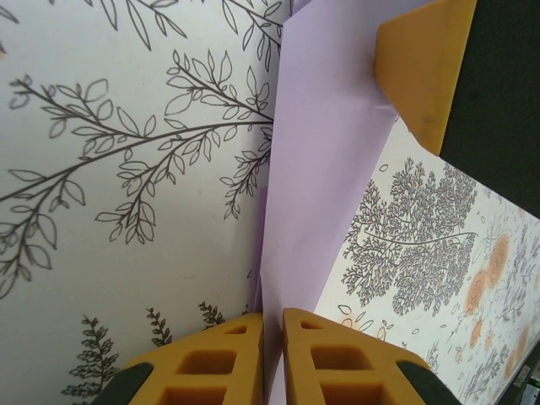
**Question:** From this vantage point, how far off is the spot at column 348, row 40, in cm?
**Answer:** Somewhere near 9 cm.

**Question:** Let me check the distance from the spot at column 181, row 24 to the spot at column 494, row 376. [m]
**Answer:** Somewhere around 0.36 m.

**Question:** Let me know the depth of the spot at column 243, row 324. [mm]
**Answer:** The camera is 81 mm from the spot at column 243, row 324.

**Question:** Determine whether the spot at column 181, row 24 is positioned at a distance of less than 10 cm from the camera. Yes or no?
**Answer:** Yes

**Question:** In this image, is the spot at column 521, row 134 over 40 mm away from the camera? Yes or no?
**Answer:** Yes

